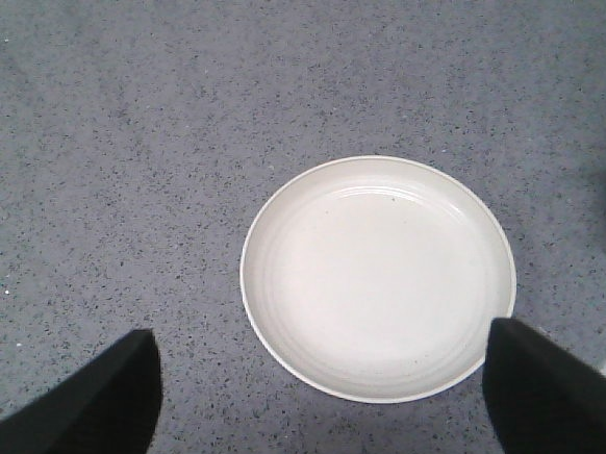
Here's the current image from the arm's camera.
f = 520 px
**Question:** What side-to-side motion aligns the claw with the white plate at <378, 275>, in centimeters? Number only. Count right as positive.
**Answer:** 4.9

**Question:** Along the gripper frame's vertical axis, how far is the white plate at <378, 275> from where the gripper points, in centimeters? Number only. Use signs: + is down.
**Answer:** 10.5

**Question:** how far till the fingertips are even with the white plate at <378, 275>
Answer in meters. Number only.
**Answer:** 0.248

